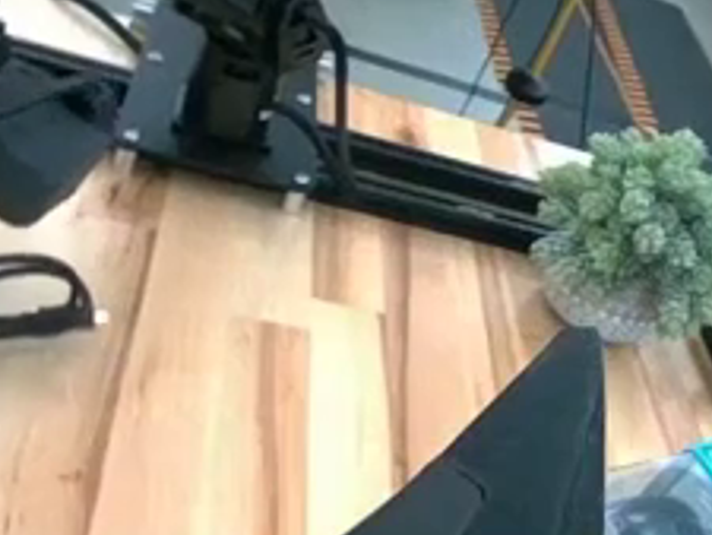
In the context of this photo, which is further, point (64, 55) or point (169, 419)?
point (64, 55)

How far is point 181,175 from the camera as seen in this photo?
0.685 meters

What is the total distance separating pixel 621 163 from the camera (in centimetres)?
62.6

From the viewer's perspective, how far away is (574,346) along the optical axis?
97 mm

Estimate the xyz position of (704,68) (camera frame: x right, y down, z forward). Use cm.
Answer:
(133.4, -76.5, 373.2)

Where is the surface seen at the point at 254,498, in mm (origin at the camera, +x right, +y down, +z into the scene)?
(-43, 107, 506)

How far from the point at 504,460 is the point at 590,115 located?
3089mm

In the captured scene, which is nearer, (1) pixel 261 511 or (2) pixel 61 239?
(1) pixel 261 511

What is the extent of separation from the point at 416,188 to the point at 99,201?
21.5 centimetres

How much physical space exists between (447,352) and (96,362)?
19.9cm

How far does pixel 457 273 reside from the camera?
2.277ft

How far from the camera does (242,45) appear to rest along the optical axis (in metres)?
0.649

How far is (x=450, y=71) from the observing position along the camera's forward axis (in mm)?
2933

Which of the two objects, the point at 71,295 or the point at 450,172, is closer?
the point at 71,295

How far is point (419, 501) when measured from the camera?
69mm

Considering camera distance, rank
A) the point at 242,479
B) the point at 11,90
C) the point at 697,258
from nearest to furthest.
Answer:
the point at 11,90, the point at 242,479, the point at 697,258

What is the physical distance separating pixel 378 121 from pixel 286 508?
371mm

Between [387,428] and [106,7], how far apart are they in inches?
16.27

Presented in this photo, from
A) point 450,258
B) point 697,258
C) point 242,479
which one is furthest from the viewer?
point 450,258

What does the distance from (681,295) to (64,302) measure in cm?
34.4

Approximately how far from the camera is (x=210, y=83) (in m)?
0.668

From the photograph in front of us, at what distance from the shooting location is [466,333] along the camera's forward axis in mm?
648

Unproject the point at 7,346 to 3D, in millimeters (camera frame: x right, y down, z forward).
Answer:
(-160, 36, 535)
